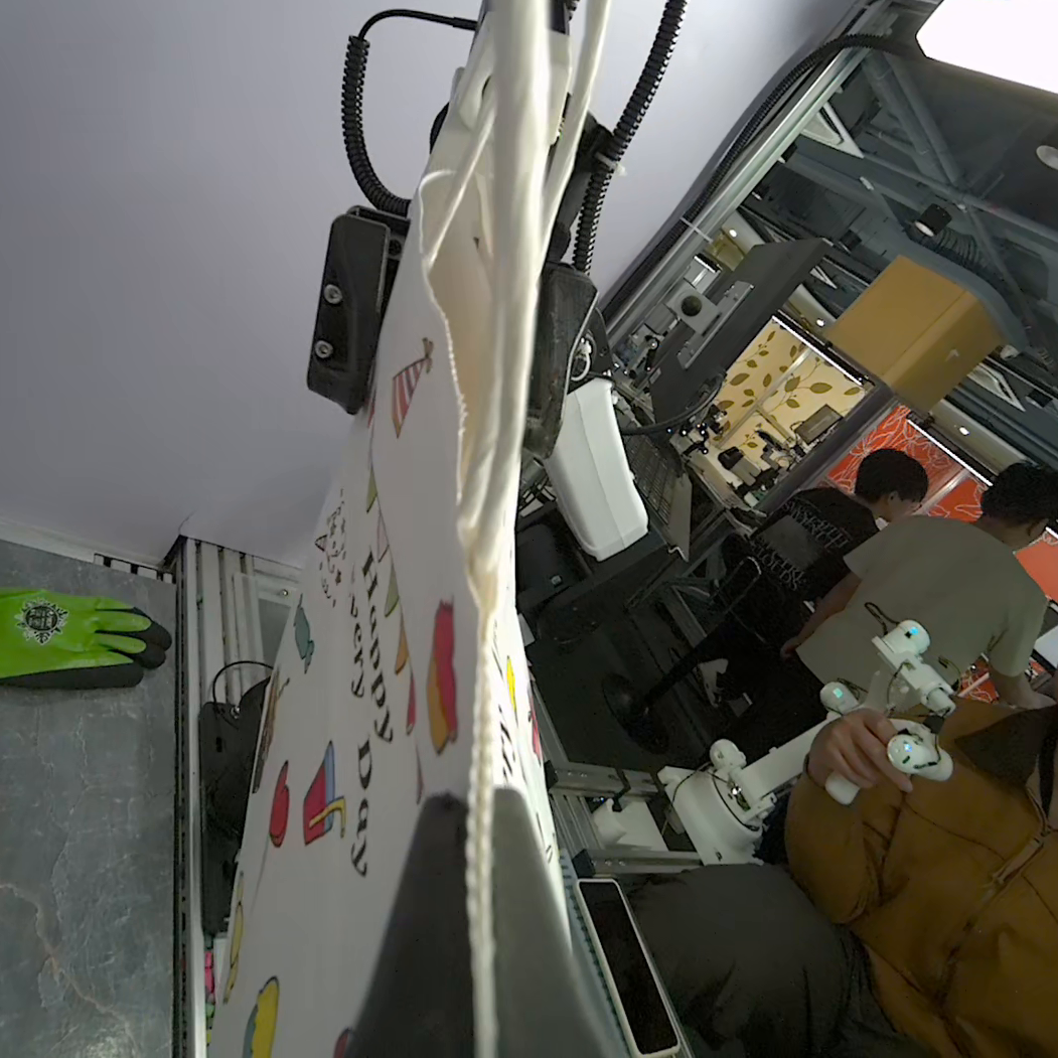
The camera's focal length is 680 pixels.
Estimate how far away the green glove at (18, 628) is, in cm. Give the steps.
Actual size ~ 8.0 cm
Endpoints: (14, 684), (21, 589)
Size in pixels = sqrt((21 - 14)**2 + (684 - 589)**2) = 95 px
Distance from the camera = focal length * actual size / size in pixels = 680 * 8.0 / 95 = 57.3 cm
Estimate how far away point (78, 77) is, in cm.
51.7
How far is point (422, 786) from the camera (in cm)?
9.2
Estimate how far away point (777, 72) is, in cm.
71.0
